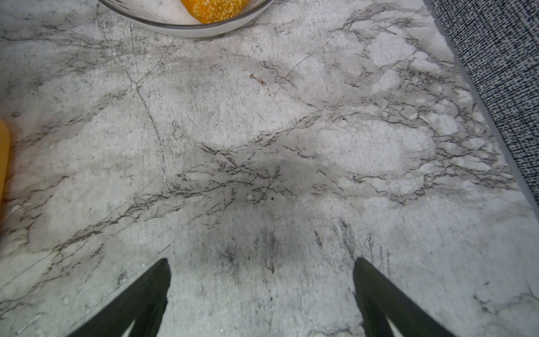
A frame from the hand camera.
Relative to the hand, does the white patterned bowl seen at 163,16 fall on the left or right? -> Left for the white patterned bowl seen at 163,16.
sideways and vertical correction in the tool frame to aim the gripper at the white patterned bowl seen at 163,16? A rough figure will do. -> You'd move 0.11 metres to the left and 0.13 metres up.
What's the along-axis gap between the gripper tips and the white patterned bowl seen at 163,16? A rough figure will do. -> 0.18 metres ahead.
